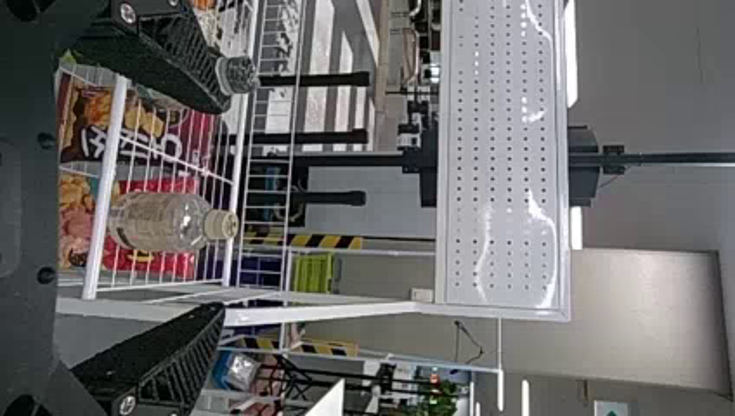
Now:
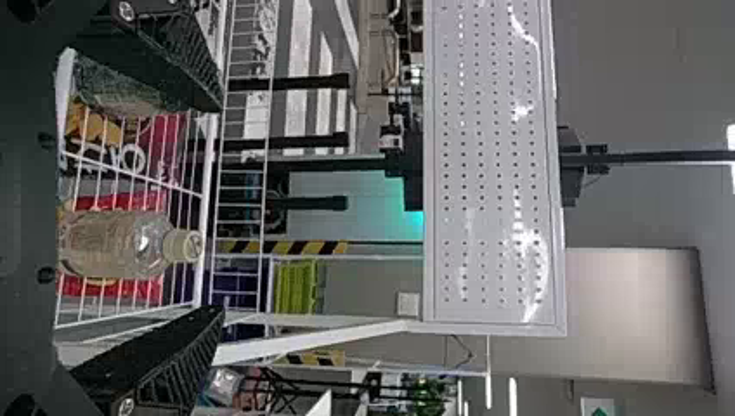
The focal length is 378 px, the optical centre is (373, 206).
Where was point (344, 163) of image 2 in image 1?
[362, 160]
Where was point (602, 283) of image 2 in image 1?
[617, 284]
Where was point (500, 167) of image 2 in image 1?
[511, 161]
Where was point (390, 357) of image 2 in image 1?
[403, 351]
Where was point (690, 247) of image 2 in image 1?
[711, 250]
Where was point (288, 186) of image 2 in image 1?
[307, 181]
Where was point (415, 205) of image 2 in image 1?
[431, 201]
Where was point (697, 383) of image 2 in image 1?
[714, 389]
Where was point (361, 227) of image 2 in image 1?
[377, 223]
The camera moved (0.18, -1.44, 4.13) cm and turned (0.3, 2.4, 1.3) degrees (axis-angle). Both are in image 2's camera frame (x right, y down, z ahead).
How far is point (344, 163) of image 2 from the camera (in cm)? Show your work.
Same point in image 1: (362, 160)
Lens distortion: small
Corrected for the turn = (362, 160) rotated by (-0.3, -2.4, -1.3) degrees = (345, 162)
Parallax in x = 345 - 344 = 1 px, too small to triangulate
Estimated depth ~ 151.8 cm
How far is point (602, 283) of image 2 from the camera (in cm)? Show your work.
Same point in image 1: (617, 284)
Lens distortion: small
Corrected for the turn = (617, 284) rotated by (-0.3, -2.4, -1.3) degrees = (597, 279)
Parallax in x = 597 - 602 = -5 px, too small to triangulate
Estimated depth ~ 200.5 cm
